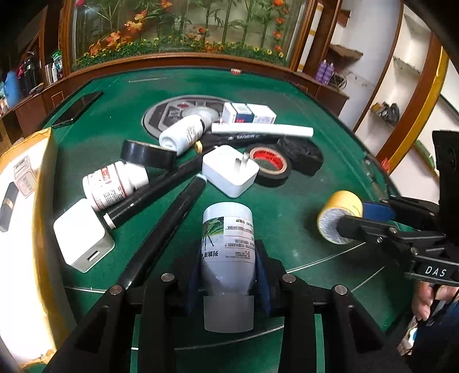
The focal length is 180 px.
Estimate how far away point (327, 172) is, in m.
0.243
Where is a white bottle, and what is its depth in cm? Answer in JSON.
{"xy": [228, 247], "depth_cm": 9.7}
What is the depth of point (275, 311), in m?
0.065
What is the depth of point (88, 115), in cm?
24.5
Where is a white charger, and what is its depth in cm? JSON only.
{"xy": [229, 174], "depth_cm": 16.3}
